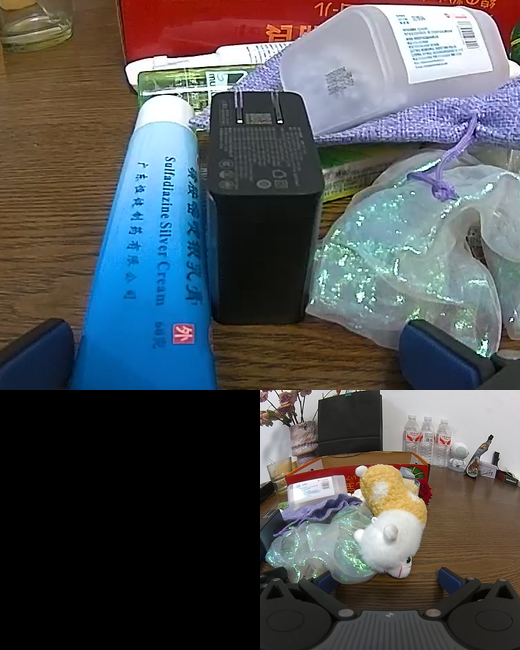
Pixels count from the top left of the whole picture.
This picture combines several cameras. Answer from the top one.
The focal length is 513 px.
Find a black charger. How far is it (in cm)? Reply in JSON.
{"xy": [265, 215], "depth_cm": 13.3}
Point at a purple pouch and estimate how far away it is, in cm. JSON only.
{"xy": [462, 116], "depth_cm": 16.4}
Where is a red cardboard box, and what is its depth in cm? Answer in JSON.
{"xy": [216, 0], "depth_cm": 27.9}
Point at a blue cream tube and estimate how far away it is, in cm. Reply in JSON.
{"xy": [152, 270], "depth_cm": 15.8}
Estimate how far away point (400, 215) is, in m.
0.15
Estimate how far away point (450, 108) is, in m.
0.17
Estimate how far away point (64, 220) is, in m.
0.20
